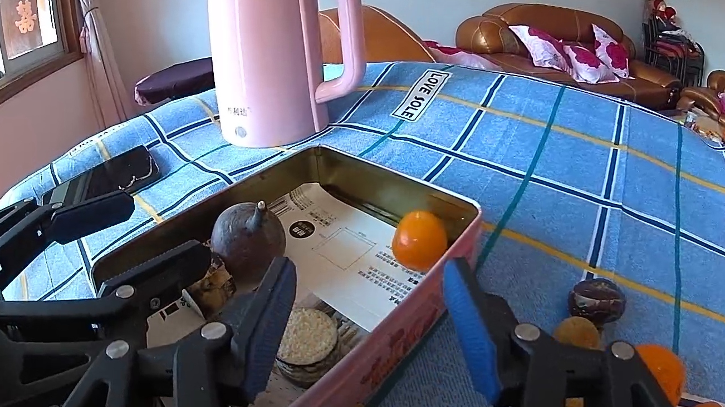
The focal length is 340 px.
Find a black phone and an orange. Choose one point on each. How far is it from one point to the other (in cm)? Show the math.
Black phone: at (130, 170), depth ~ 31.9 cm
Orange: at (420, 236), depth ~ 19.9 cm
Gap across the image ~ 30.3 cm
Depth gap = 31.9 - 19.9 = 12.0 cm
Distance = sqrt(gap across the image**2 + depth gap**2) = sqrt(30.3**2 + 12.0**2) = 32.6 cm
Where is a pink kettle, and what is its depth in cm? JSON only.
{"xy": [272, 90], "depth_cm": 35.3}
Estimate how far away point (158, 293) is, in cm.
10.2
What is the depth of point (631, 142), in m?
0.274
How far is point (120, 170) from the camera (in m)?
0.317
